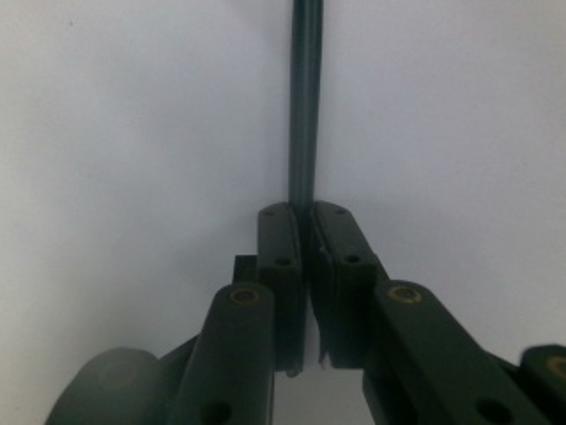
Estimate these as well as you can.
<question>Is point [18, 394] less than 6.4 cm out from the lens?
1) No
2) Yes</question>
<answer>1) No</answer>
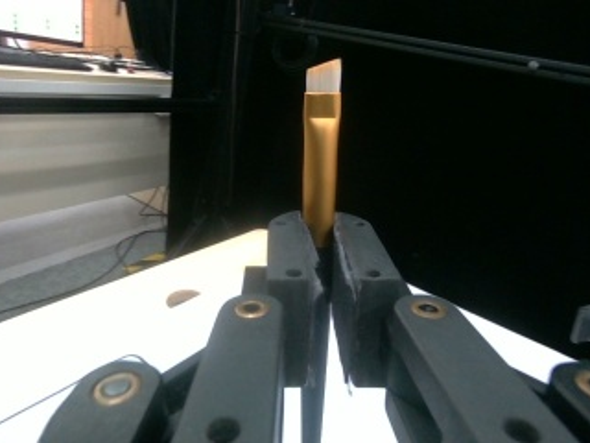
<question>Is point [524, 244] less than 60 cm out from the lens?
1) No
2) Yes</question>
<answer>1) No</answer>
